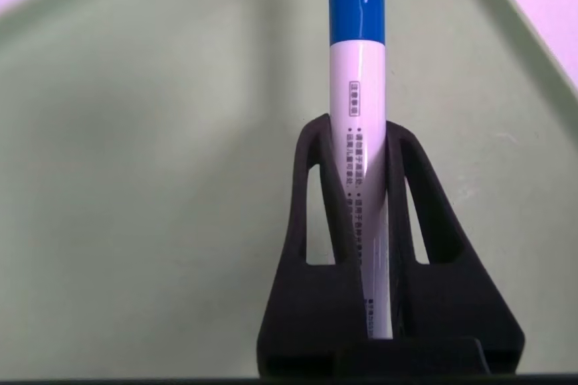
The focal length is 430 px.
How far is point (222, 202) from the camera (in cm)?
17.7
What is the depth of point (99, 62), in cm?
18.2
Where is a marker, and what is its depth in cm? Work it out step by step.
Pixel: (350, 15)
Edges: (331, 122), (385, 122)
Apparent size = 385 - 331 = 54 px
Physical size ≈ 1.8 cm
Distance from the camera = focal length · physical size / apparent size = 430 · 1.8 / 54 = 14.3 cm
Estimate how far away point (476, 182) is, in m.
0.180
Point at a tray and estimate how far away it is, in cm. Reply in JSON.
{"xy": [102, 120], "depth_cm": 18.0}
